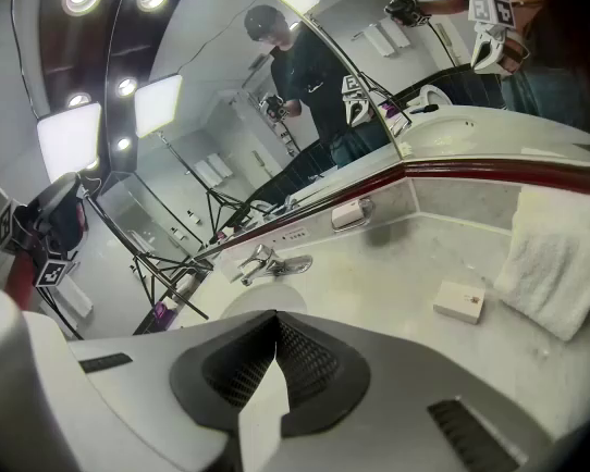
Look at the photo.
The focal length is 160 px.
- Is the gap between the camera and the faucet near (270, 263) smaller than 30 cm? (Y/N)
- N
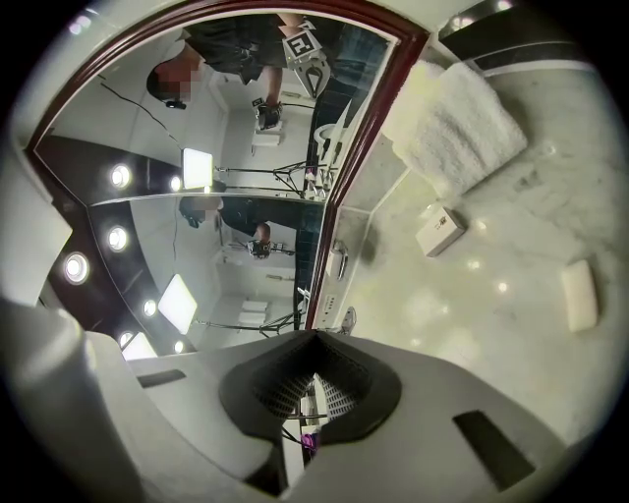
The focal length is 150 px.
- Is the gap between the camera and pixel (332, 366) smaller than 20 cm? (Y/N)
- Y
